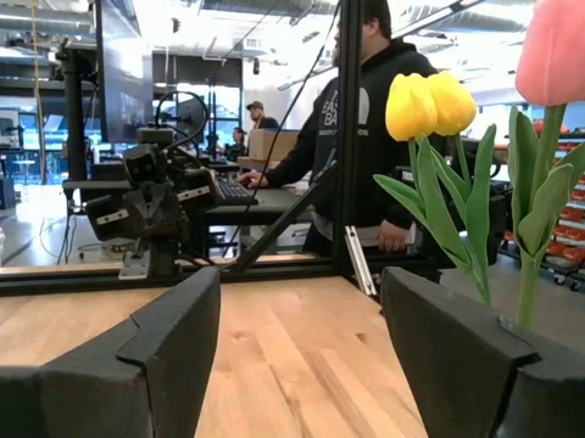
More than 1.2 feet between the camera and point (396, 99)? (Y/N)
=> N
Less than 4 feet from the camera: is that where point (205, 195) is? (Y/N)
=> Y
In this picture, how far from the camera is point (273, 31)?
=> Point (273, 31) sits about 17.0 feet away.
Which one is more in the foreground, point (230, 34) or point (389, 124)?
=> The nearer one is point (389, 124).
Could you estimate how far point (567, 302) is from the camera?
=> Point (567, 302) sits about 10.1 feet away.
